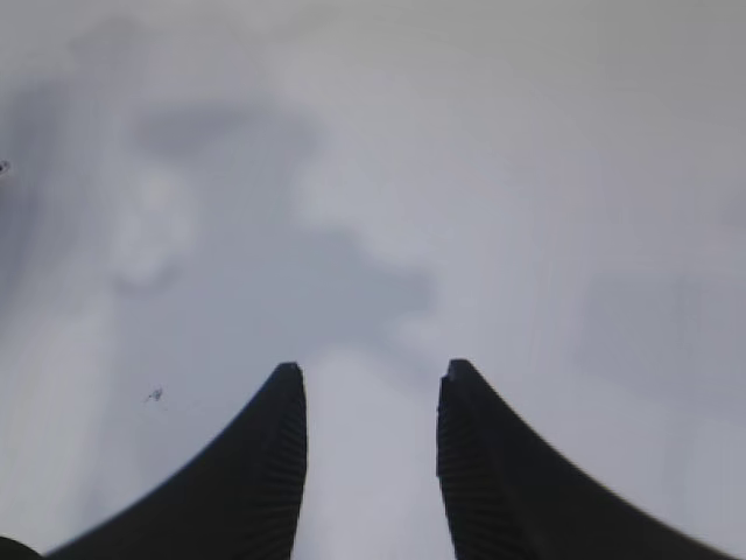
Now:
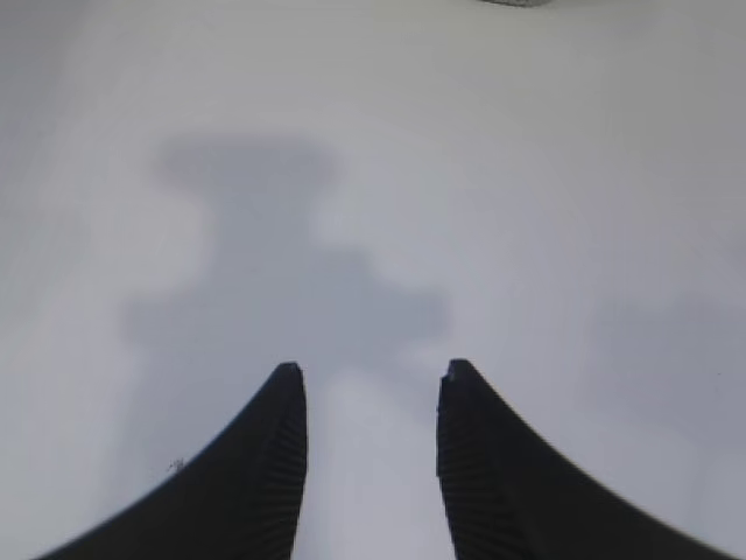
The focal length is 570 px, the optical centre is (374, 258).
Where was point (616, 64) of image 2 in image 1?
out of view
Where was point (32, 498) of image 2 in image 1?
[10, 431]
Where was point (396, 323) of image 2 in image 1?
[367, 256]
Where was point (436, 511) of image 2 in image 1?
[407, 432]
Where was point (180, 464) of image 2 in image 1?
[156, 395]
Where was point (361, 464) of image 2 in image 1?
[335, 391]
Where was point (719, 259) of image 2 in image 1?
[682, 188]
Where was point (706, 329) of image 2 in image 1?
[668, 255]
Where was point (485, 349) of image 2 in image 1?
[454, 279]
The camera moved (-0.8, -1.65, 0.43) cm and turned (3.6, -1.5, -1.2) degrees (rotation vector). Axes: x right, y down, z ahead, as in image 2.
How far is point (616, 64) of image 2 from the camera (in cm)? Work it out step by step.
Same point in image 1: out of view, so can't triangulate
Depth ≈ 35.4 cm
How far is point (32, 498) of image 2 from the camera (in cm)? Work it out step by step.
Same point in image 1: (10, 431)
Lens distortion: small
Without the rotation = (10, 431) rotated by (-3.6, 1.5, 1.2) degrees = (20, 460)
Parallax in y = 460 - 498 = -38 px
Pixels from centre = 460 - 258 = 202 px
Depth = (focal length * move down - pixels from centre * move ahead) / parallax = (570 * (-1.65) - 202 * 0.43) / (-38) = (-940.5 - 86.86) / (-38) = -1027.36 / (-38) = 27.0 cm
